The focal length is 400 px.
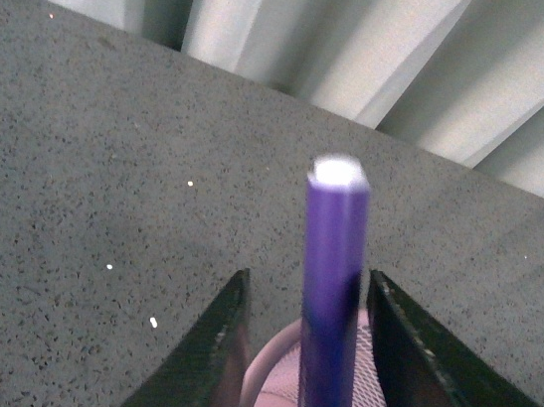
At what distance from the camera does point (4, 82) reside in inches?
9.62

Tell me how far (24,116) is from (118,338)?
14.8cm

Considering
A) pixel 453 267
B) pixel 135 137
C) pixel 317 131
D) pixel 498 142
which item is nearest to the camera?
pixel 135 137

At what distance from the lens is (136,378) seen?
17.3 cm

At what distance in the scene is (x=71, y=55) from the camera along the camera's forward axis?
28.3 cm

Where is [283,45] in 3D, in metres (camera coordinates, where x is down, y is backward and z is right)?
(-0.140, -0.350, 0.011)

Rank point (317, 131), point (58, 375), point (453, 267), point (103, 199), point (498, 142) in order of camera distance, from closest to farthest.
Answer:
point (58, 375) → point (103, 199) → point (453, 267) → point (317, 131) → point (498, 142)

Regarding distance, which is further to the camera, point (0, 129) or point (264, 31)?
point (264, 31)

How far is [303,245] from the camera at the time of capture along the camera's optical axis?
0.258m

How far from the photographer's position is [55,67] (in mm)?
270

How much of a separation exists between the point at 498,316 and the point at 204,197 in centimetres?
23.4

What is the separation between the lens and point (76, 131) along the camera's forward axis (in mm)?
243

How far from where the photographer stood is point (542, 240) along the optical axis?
0.387 m

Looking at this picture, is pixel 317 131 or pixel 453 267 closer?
pixel 453 267

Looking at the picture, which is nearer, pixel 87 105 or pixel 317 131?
pixel 87 105

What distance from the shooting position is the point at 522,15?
12.66 inches

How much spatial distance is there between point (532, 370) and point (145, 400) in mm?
305

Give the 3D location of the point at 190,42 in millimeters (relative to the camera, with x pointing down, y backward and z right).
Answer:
(-141, -344, -71)

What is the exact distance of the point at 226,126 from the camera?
0.990 ft

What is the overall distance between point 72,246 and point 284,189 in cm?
14.3

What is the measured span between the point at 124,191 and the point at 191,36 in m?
0.178

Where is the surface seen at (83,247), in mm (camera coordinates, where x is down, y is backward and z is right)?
(22, -199, -96)

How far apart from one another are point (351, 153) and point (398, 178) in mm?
49
